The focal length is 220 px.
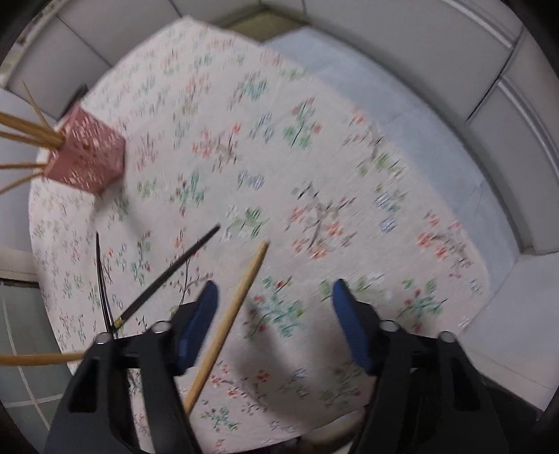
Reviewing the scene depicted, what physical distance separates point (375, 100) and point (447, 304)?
1.957 ft

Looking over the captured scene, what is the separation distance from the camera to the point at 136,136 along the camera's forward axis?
0.224 m

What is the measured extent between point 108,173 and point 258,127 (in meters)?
0.195

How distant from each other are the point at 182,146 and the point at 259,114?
3.33 inches

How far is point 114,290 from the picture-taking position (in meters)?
0.189

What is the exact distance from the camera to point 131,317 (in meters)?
0.177

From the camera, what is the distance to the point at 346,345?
131 mm

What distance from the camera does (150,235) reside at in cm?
18.6

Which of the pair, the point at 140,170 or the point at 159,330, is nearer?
the point at 159,330

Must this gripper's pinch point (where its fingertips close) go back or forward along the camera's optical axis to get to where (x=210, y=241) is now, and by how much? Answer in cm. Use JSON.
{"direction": "forward", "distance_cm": 4.1}

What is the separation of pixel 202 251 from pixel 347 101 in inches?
7.35

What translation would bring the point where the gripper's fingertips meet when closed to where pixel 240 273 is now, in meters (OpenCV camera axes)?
(-0.028, -0.004, 0.030)

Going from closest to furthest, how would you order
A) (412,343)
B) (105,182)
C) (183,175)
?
(412,343)
(183,175)
(105,182)

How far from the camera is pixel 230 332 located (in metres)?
0.153

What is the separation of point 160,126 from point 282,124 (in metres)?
0.156

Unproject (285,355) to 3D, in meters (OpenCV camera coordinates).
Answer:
(0.007, 0.091, 0.140)

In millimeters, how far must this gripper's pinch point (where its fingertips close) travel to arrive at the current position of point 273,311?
29

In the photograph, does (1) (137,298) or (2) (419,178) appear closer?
(2) (419,178)

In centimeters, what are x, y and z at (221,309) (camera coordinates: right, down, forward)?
(-4.3, 6.1, 15.8)

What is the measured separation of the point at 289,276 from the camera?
0.495 feet

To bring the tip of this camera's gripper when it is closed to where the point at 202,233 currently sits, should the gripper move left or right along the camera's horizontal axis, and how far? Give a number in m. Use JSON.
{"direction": "left", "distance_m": 0.062}

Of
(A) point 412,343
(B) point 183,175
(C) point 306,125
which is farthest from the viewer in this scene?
(B) point 183,175

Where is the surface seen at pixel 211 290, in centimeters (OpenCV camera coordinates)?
(-3.3, 3.0, 10.2)

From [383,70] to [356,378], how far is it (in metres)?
0.810

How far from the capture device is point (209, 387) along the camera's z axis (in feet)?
0.482

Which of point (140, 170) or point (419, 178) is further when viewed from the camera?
point (140, 170)

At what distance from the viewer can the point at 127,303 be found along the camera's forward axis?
181 mm
